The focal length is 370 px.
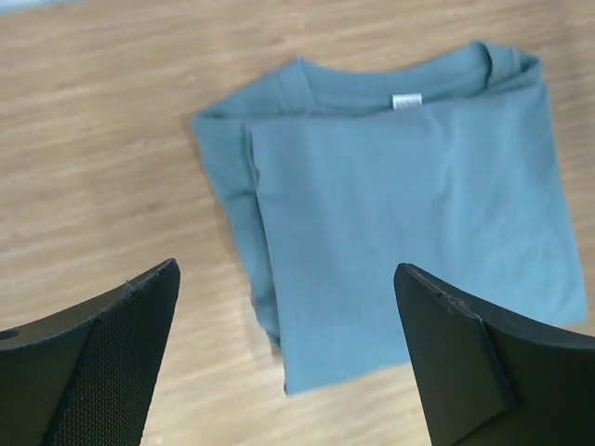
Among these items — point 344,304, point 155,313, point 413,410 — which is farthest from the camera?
point 413,410

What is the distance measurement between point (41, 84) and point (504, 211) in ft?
1.110

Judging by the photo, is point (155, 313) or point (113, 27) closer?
point (155, 313)

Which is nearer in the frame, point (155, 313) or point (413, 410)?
point (155, 313)

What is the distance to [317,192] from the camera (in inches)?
9.87

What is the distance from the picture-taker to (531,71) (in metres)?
0.287

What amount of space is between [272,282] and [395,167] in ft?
0.389

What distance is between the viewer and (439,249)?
0.258 meters

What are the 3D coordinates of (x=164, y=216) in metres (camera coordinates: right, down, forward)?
(-0.097, -0.006, 0.263)

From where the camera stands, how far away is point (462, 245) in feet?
0.855

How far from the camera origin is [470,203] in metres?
0.265

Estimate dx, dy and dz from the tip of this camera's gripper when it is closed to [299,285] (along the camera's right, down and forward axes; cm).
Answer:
(0.4, 2.2, 9.1)

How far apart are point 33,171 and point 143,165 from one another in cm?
7.2

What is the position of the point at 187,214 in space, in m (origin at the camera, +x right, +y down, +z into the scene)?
(-0.081, -0.008, 0.266)

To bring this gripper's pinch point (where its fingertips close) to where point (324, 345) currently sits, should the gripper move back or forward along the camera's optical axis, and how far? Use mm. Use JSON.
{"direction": "forward", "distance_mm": 89}

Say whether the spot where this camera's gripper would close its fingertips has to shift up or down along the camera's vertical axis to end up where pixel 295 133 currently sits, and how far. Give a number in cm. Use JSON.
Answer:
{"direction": "up", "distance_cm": 7.9}

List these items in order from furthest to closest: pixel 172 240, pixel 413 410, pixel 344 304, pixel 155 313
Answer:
1. pixel 413 410
2. pixel 172 240
3. pixel 344 304
4. pixel 155 313

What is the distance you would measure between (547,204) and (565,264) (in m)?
0.047

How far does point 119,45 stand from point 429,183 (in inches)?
9.34

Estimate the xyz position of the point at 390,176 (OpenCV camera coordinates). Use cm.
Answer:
(6.4, -3.4, 25.5)

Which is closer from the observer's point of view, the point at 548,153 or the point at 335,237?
the point at 335,237

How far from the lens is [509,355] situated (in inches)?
2.92

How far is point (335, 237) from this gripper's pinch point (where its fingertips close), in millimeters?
105

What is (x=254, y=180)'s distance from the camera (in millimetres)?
251

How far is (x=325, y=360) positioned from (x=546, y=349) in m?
0.190

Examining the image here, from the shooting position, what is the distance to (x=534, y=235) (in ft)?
0.893

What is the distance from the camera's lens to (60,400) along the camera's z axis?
0.073m
